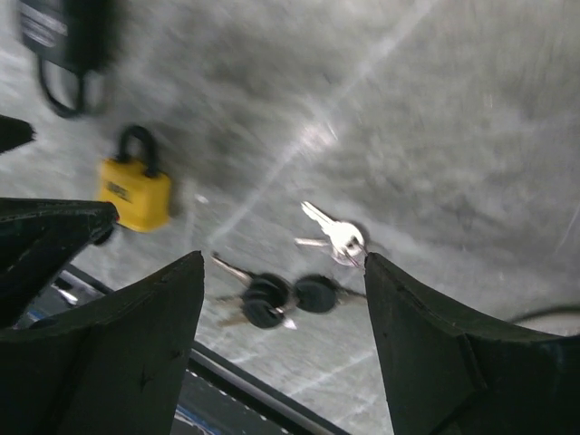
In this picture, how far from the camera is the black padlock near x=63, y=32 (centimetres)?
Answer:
Maybe 19.4 cm.
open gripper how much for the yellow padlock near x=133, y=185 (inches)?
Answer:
Close to 1.8 in.
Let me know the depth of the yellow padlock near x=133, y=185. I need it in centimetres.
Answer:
I'd say 21.9 cm.
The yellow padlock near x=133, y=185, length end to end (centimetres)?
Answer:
I make the yellow padlock near x=133, y=185 about 6.6 cm.
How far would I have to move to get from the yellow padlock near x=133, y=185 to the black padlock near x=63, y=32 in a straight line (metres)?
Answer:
Approximately 0.090 m.
